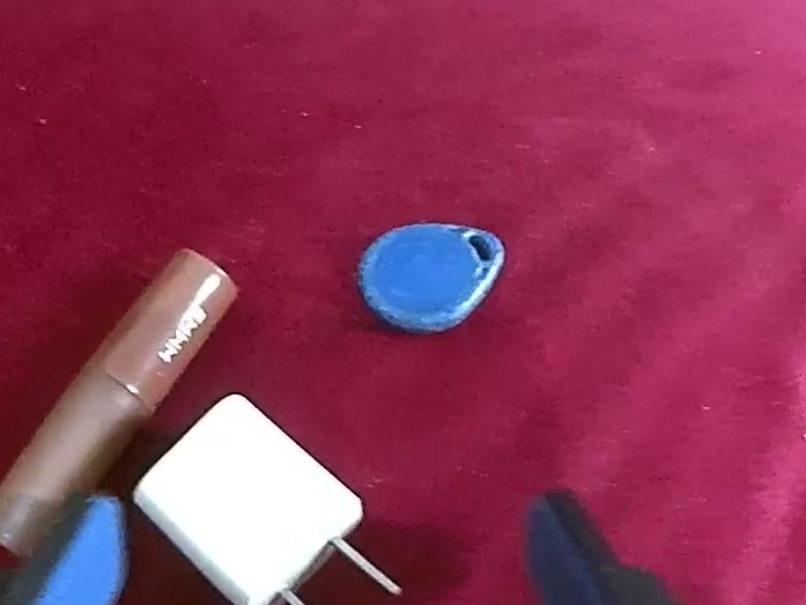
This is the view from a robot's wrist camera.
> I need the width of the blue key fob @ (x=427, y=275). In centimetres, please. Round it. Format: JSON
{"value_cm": 3}
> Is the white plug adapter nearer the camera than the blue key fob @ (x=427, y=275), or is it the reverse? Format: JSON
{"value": "white plug adapter"}
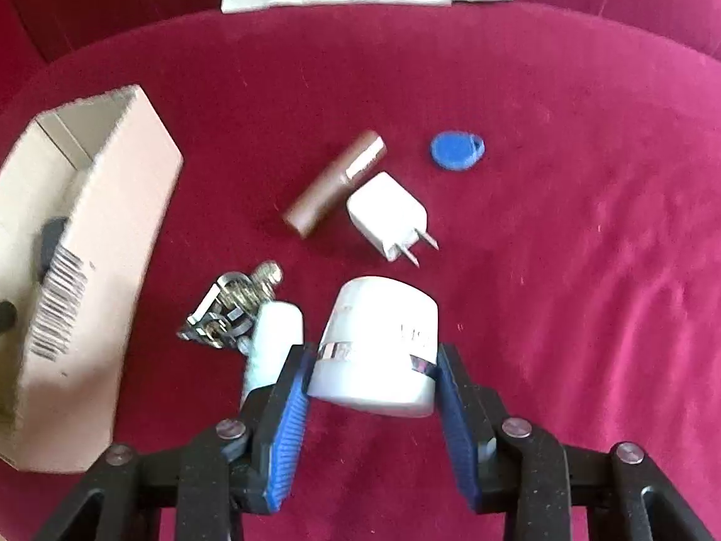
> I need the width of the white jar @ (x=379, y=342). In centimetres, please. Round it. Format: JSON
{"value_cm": 3}
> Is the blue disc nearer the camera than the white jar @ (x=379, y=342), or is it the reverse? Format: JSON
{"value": "white jar"}
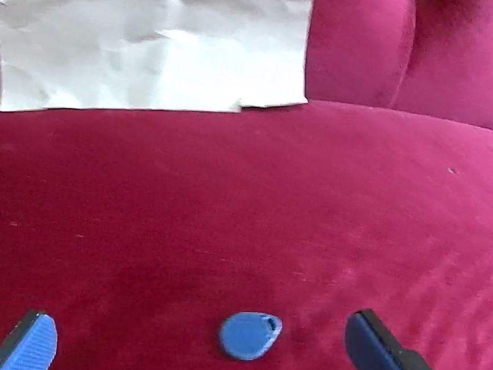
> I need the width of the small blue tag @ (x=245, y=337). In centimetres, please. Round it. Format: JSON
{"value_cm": 3}
